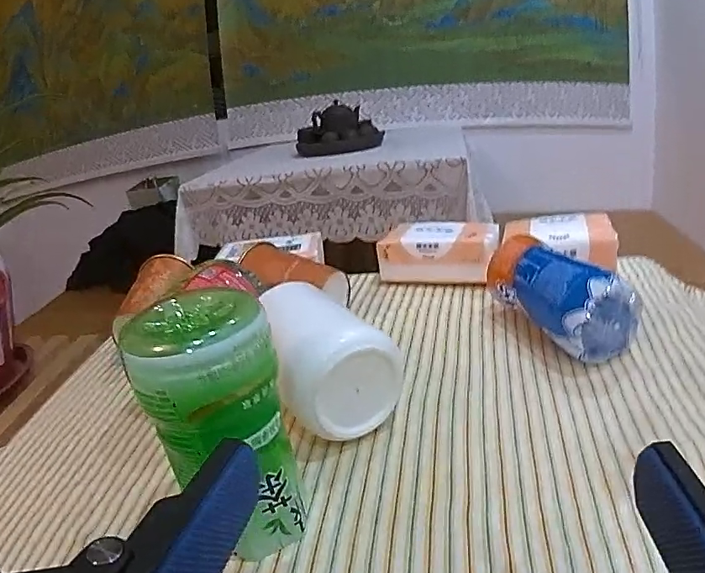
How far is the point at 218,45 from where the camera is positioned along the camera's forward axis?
1.75m

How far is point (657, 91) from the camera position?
152.3 cm

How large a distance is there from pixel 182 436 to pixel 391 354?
0.448 feet

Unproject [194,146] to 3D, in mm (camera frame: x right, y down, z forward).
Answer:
(-627, -536, 1904)

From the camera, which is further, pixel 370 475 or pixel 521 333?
pixel 521 333

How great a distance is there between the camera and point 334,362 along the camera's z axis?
0.911 feet

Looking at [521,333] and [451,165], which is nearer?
[521,333]

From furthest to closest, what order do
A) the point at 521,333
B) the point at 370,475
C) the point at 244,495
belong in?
1. the point at 521,333
2. the point at 370,475
3. the point at 244,495

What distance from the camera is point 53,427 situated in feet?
1.16

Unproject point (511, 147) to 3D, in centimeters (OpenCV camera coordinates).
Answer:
(55.6, -50.4, 174.8)

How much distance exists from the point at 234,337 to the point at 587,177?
72.16 inches

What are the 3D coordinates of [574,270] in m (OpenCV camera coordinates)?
(0.156, -0.012, 0.343)

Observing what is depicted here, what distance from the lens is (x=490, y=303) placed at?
0.46 m

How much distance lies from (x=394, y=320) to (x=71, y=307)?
1.42 metres

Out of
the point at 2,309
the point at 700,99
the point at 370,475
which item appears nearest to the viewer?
the point at 370,475

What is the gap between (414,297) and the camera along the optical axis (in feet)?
1.61

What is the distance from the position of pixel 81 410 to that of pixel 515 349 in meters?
0.35

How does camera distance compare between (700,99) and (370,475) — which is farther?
(700,99)

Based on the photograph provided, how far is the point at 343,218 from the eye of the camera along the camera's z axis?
120.8cm

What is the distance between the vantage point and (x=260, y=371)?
0.687ft

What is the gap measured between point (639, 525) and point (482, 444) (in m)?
0.10

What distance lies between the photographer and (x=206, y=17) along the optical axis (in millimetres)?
1702

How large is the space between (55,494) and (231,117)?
177.6 cm
